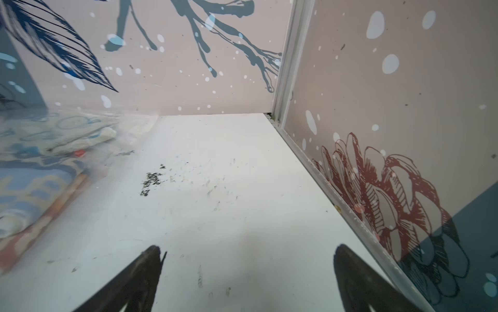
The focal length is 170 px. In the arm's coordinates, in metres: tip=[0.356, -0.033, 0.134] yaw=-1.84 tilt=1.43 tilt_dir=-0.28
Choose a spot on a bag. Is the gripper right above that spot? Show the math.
Bag: at (40, 162)
Spot straight below the gripper: below the picture
Error right in the picture ≈ -0.274 m
Error up in the picture ≈ 0.134 m
Picture right, in the arm's axes = (cos(yaw), sin(yaw)) = (cos(-1.84), sin(-1.84)) = (-0.266, -0.964)
Picture up, in the arm's axes = (-sin(yaw), cos(yaw)) = (0.964, -0.266)
Move = error right × picture right + error up × picture up = -0.274 × (-0.266, -0.964) + 0.134 × (0.964, -0.266) = (0.202, 0.228) m
Target = tip + move = (0.356, -0.033) + (0.202, 0.228) = (0.558, 0.195) m
Distance to move = √(0.202² + 0.228²) = 0.305 m
Lined up (within 0.02 m)? 0.305 ≥ 0.02, so no
